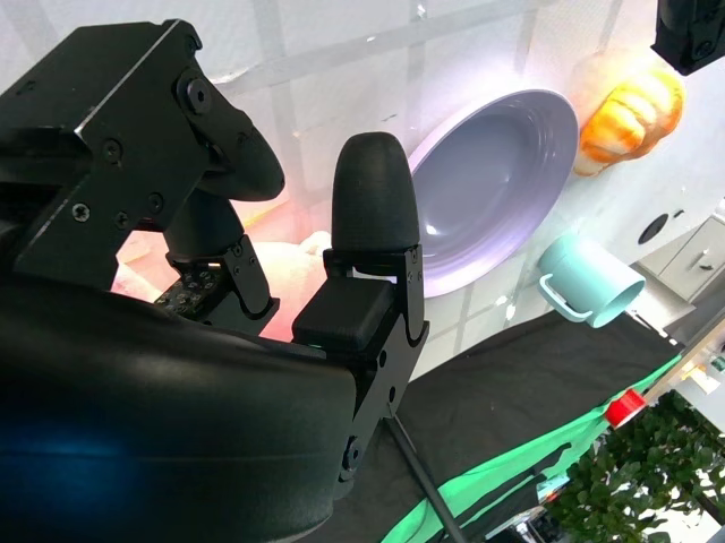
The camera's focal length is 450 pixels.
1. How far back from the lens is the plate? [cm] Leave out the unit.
39.5
